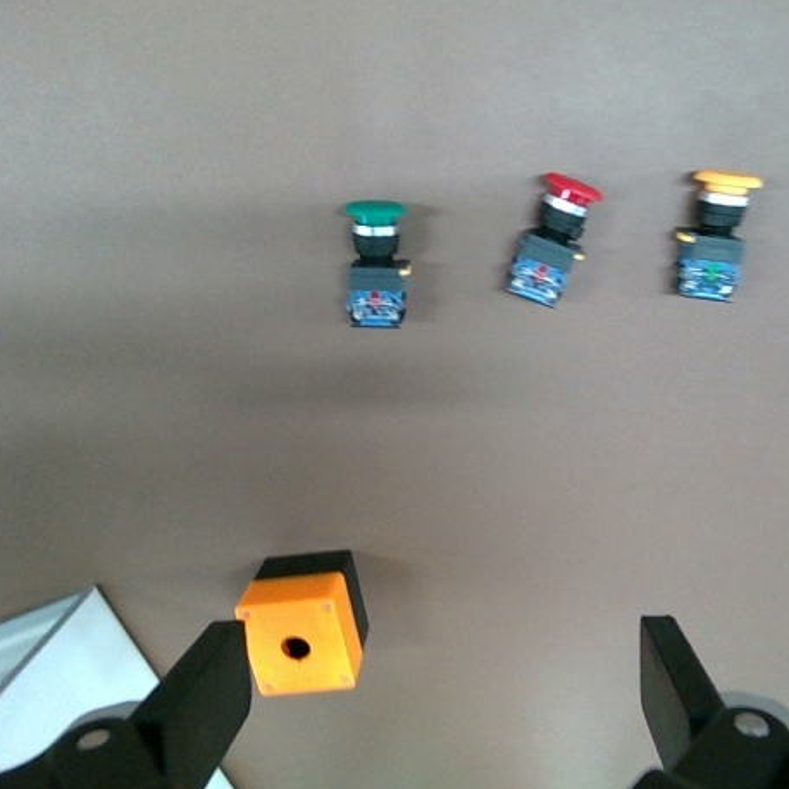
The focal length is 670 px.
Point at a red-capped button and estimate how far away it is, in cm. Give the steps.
Pixel: (571, 190)
Endpoints: (545, 179), (596, 201)
Size in the image = sqrt((596 - 545)^2 + (201 - 179)^2) = 56 px
Actual size: about 3.4 cm
Depth = focal length * actual size / size in the image = 670 * 3.4 / 56 = 40.7 cm
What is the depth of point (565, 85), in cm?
40.6
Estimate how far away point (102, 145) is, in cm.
42.3
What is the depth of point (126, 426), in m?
0.486
